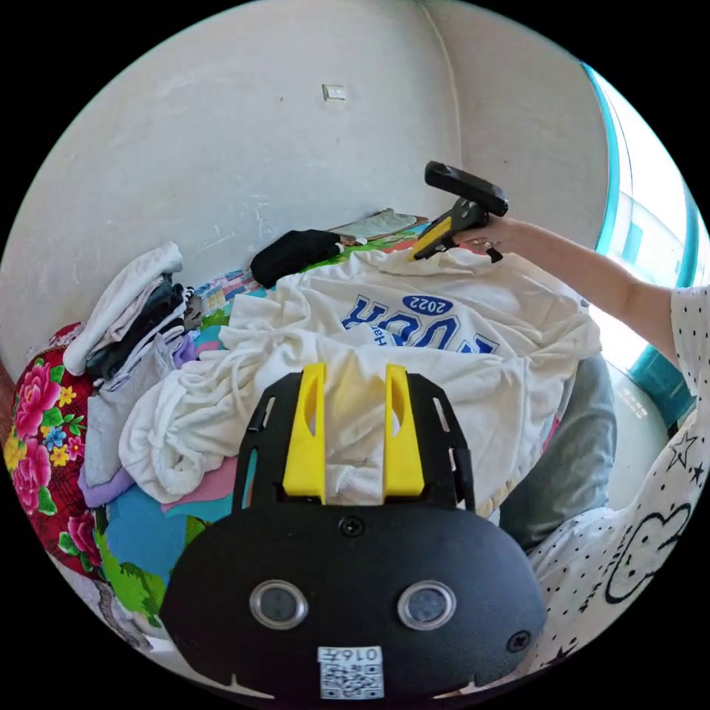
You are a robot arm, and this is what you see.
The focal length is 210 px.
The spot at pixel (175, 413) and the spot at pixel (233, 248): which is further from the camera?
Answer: spot at pixel (233, 248)
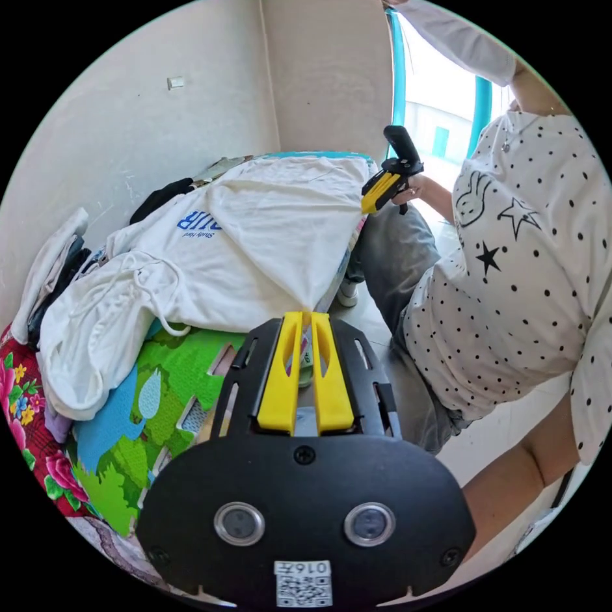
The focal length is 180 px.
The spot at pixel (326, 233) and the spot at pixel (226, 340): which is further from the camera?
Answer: spot at pixel (326, 233)
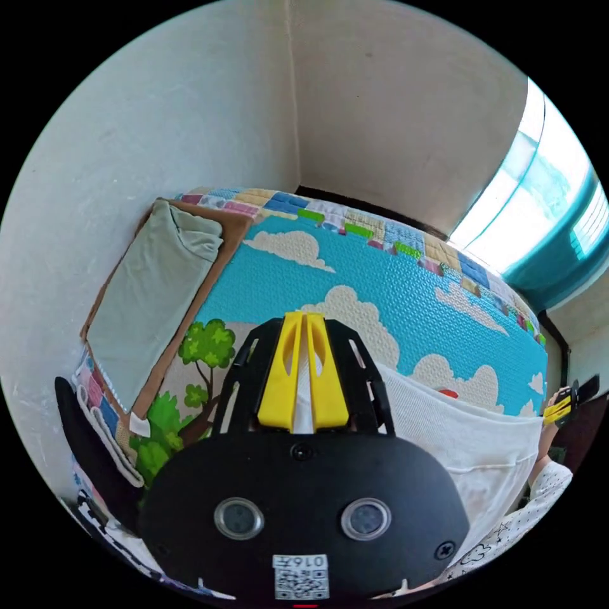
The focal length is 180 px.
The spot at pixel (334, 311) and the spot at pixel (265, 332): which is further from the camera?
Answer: spot at pixel (334, 311)
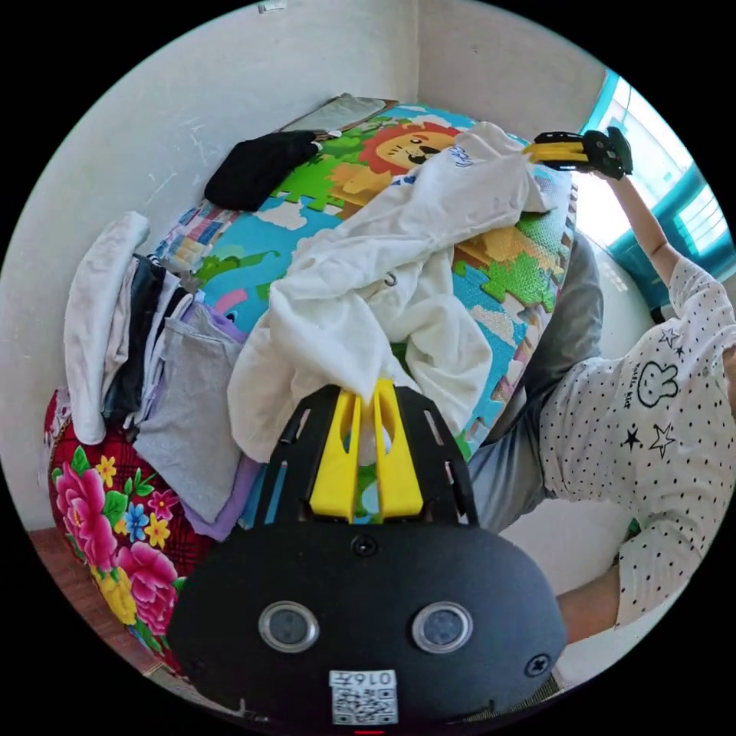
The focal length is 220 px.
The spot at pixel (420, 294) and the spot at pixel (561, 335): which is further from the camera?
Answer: spot at pixel (561, 335)
